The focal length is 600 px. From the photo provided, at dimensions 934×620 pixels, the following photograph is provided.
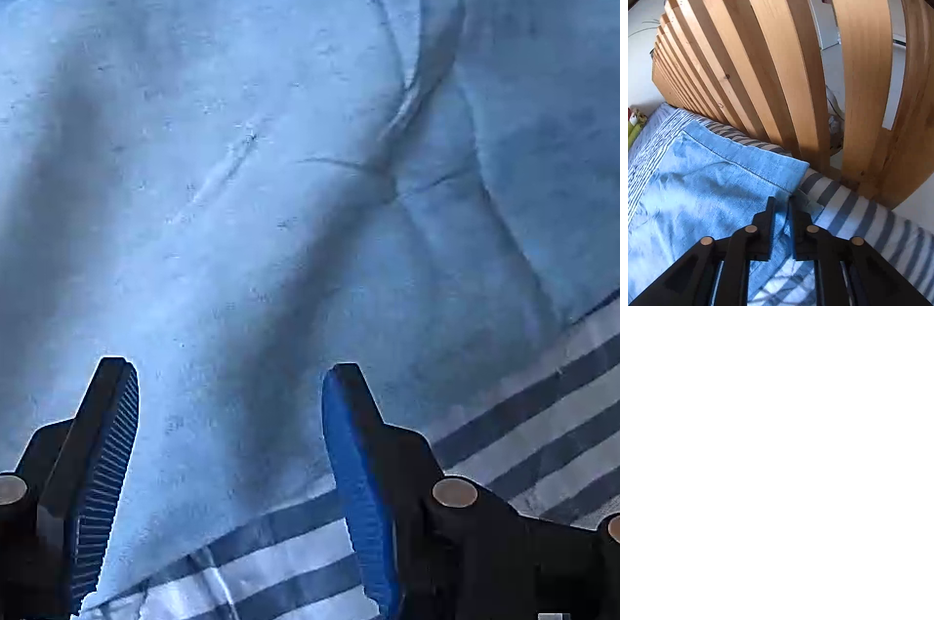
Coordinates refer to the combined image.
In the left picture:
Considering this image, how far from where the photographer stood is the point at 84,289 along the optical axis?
0.554ft

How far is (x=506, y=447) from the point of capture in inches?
7.23

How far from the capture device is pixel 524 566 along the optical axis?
0.070m

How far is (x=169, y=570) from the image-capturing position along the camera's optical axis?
0.157 meters

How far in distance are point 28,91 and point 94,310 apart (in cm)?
7.8

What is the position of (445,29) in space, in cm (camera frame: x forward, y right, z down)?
(21.0, 5.5, -10.5)

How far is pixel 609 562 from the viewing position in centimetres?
7.0

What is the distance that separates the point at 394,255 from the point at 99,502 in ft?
0.407

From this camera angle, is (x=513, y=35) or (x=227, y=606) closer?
(x=227, y=606)

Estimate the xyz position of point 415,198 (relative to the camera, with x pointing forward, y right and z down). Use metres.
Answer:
(0.192, 0.035, -0.035)

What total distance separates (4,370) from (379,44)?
0.167 meters

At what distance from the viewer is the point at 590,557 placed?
0.076 meters

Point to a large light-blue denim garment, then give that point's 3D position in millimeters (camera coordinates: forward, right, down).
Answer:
(128, 98), at (183, -59, -69)

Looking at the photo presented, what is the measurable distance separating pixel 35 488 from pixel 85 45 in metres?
0.162

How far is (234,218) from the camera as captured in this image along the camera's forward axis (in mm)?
181

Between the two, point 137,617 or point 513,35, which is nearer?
point 137,617

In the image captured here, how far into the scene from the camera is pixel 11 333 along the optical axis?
0.525ft
